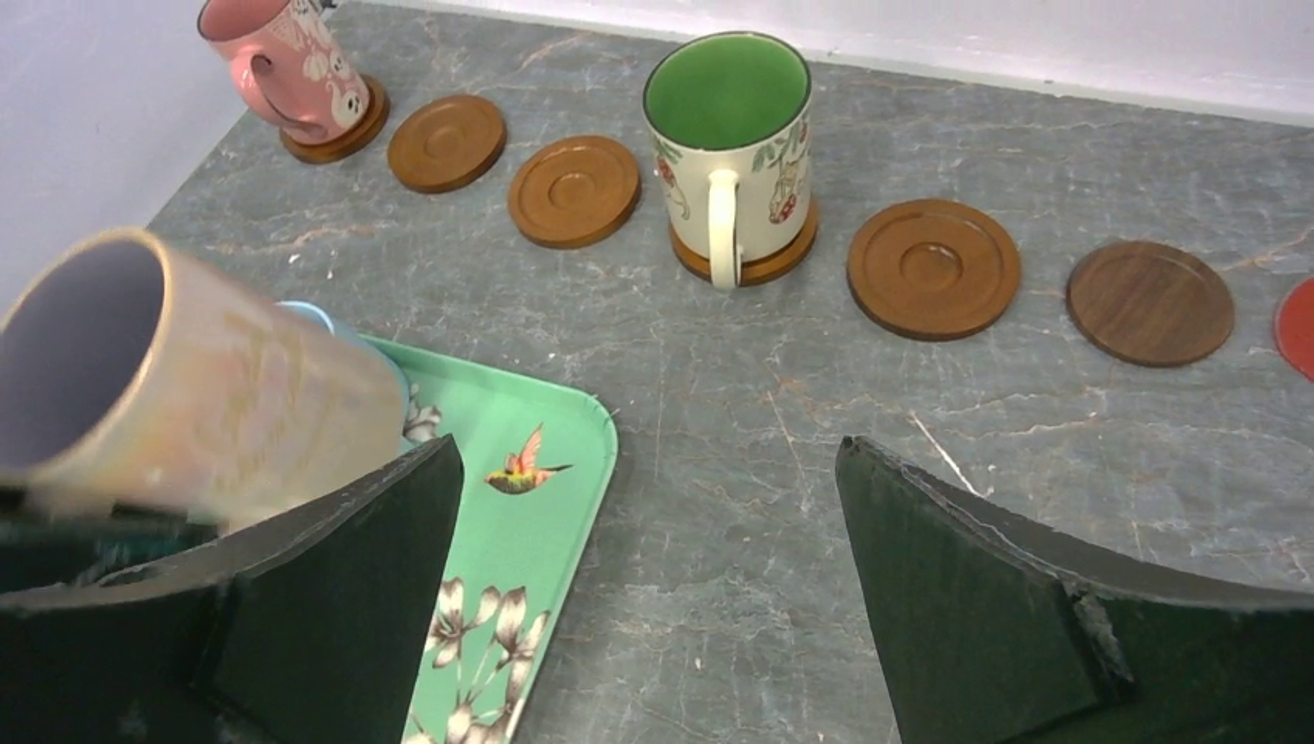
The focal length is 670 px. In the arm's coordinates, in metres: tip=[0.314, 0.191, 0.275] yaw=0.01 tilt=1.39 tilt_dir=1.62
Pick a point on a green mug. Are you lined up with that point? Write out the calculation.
Green mug: at (727, 92)
Spot straight below the gripper: (738, 626)
Error right in the image: about 0.020 m
Error up in the image: about 0.318 m
Image right, in the arm's axes = (cos(yaw), sin(yaw)) = (cos(0.01), sin(0.01)) = (1.000, 0.010)
Image up, in the arm's axes = (-sin(yaw), cos(yaw)) = (-0.010, 1.000)
Move = error right * image right + error up * image up = 0.020 * (1.000, 0.010) + 0.318 * (-0.010, 1.000) = (0.017, 0.318) m
New position = tip + move = (0.314, 0.191) + (0.017, 0.318) = (0.331, 0.509) m
Length of the move = sqrt(0.017^2 + 0.318^2) = 0.318 m
Lined up (within 0.02 m)? 0.318 >= 0.02, so no
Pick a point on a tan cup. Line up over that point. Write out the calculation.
Tan cup: at (189, 402)
Spot straight below the gripper: (738, 626)
Error right in the image: about -0.152 m
Error up in the image: about 0.037 m
Image right, in the arm's axes = (cos(yaw), sin(yaw)) = (cos(0.01), sin(0.01)) = (1.000, 0.010)
Image up, in the arm's axes = (-sin(yaw), cos(yaw)) = (-0.010, 1.000)
Move = error right * image right + error up * image up = -0.152 * (1.000, 0.010) + 0.037 * (-0.010, 1.000) = (-0.152, 0.035) m
New position = tip + move = (0.314, 0.191) + (-0.152, 0.035) = (0.162, 0.226) m
Length of the move = sqrt((-0.152)^2 + 0.035^2) = 0.156 m
Lined up before the move (within 0.02 m)? 0.156 >= 0.02, so no
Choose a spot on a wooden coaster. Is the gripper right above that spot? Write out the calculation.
Wooden coaster: at (1152, 310)
Spot straight below the gripper: (738, 626)
Error right in the image: about 0.266 m
Error up in the image: about 0.174 m
Image right, in the arm's axes = (cos(yaw), sin(yaw)) = (cos(0.01), sin(0.01)) = (1.000, 0.010)
Image up, in the arm's axes = (-sin(yaw), cos(yaw)) = (-0.010, 1.000)
Move = error right * image right + error up * image up = 0.266 * (1.000, 0.010) + 0.174 * (-0.010, 1.000) = (0.264, 0.177) m
New position = tip + move = (0.314, 0.191) + (0.264, 0.177) = (0.578, 0.368) m
Length of the move = sqrt(0.264^2 + 0.177^2) = 0.318 m
Lined up (within 0.02 m)? 0.318 >= 0.02, so no
